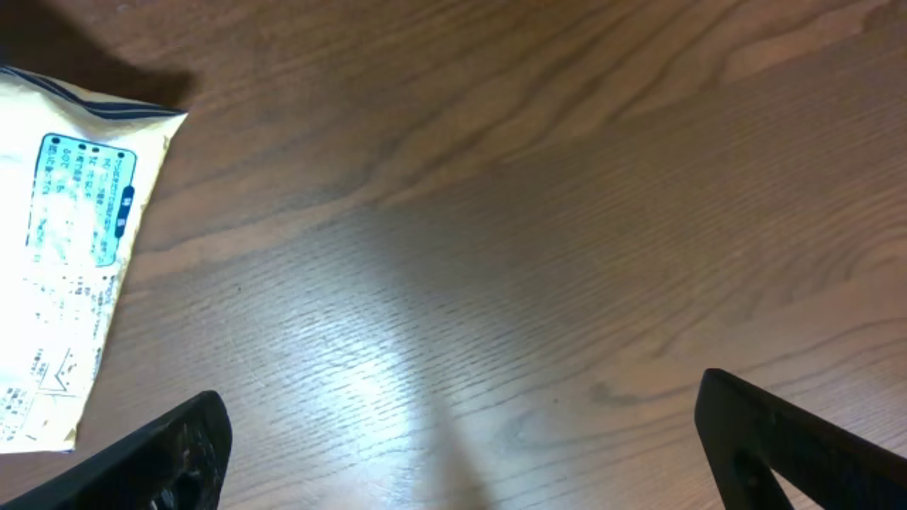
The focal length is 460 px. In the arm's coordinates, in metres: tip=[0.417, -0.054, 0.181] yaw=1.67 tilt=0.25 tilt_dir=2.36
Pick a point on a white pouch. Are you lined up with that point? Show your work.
White pouch: at (82, 139)
Going straight down, the gripper lands at: (390, 228)
Error right in the image ≈ -0.132 m
Error up in the image ≈ 0.053 m
Image right, in the arm's axes = (cos(yaw), sin(yaw)) = (cos(1.67), sin(1.67)) = (-0.099, 0.995)
Image up, in the arm's axes = (-sin(yaw), cos(yaw)) = (-0.995, -0.099)
Move = error right · image right + error up · image up = -0.132 · (-0.099, 0.995) + 0.053 · (-0.995, -0.099) = (-0.040, -0.137) m
New position = tip + move = (0.417, -0.054) + (-0.040, -0.137) = (0.377, -0.191) m
Length of the move = √((-0.040)² + (-0.137)²) = 0.143 m
Lined up (within 0.02 m)? 0.143 ≥ 0.02, so no
